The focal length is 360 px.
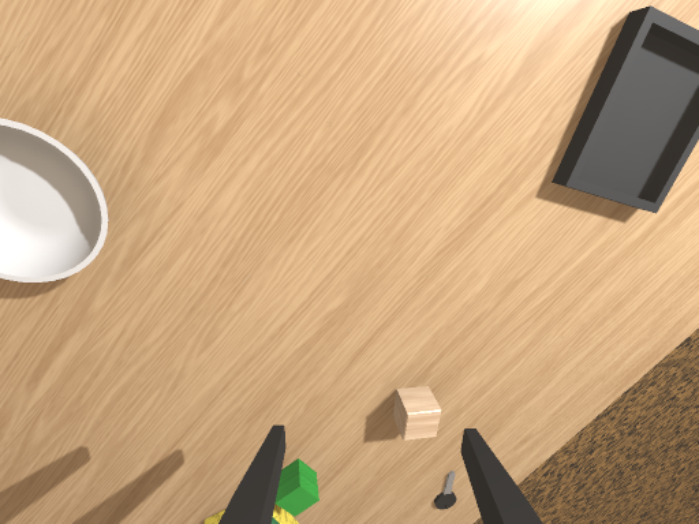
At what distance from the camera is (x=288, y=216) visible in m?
0.228

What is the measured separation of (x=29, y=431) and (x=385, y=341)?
263mm

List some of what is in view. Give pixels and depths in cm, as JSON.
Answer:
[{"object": "tray", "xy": [639, 115], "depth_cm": 24.3}, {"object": "bowl", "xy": [45, 208], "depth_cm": 19.8}, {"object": "block", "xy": [296, 487], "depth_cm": 28.7}, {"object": "cube", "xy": [417, 412], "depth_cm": 27.6}, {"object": "key", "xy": [447, 496], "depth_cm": 36.2}]

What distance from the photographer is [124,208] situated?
8.22 inches

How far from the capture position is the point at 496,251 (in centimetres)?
26.7

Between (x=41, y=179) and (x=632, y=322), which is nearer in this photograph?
(x=41, y=179)

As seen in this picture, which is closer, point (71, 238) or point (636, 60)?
point (71, 238)

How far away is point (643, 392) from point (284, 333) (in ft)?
7.608

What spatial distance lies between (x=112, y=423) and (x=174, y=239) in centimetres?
15.4

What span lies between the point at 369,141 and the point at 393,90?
0.032m

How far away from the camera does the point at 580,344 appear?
32.0cm

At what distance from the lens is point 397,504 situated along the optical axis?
0.358 m

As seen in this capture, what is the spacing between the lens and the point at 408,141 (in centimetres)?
22.4

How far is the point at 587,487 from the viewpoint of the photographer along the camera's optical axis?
6.857ft

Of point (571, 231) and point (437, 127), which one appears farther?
point (571, 231)

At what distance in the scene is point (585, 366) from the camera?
13.07 inches

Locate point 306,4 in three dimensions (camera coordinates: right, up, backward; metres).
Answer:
(-0.023, 0.135, -0.188)

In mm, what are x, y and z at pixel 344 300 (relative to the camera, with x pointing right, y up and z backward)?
(-3, -28, -259)
